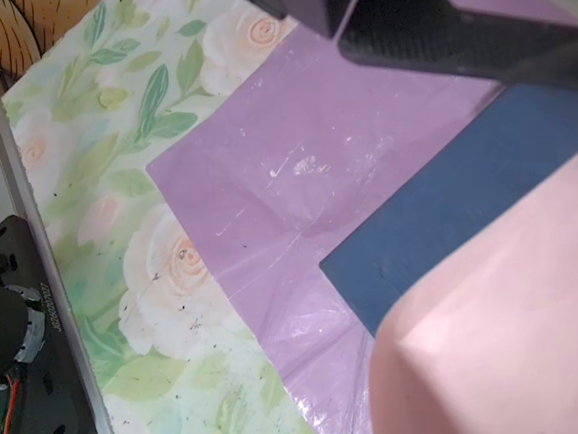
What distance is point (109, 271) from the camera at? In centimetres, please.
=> around 36.2 cm
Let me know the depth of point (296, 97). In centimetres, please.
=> around 34.0 cm
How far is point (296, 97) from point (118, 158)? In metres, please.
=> around 0.160 m
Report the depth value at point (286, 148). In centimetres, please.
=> around 32.6 cm
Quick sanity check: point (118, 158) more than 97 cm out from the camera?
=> no
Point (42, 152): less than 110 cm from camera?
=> yes
